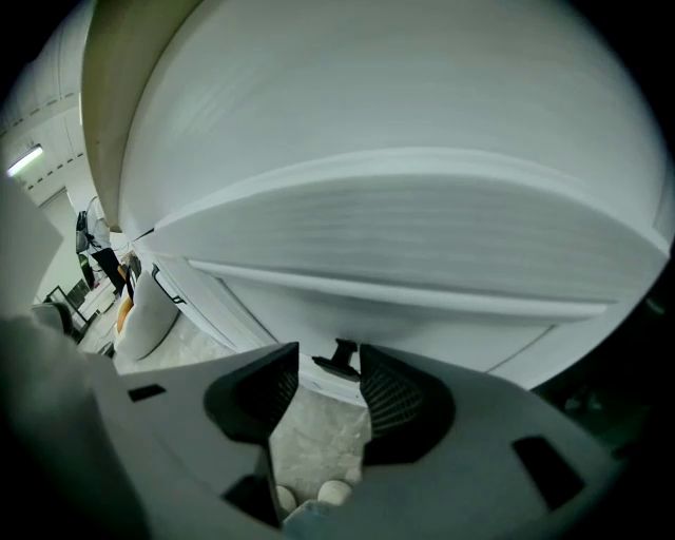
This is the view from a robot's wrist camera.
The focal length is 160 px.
Please determine how far apart the point at <354, 287> and the point at <333, 285> are. In cm, please. Round it.
1
How far is the point at <296, 398> from me, looking through this camera (cm)? Round it.
52
Camera-to-point at <335, 287> range (cm)? Round it.
7
I want to know how far the point at <303, 281> is from the camera. In cm, please. Round it.
8
distance from camera to the point at <354, 287> (cm)? Round it.
7
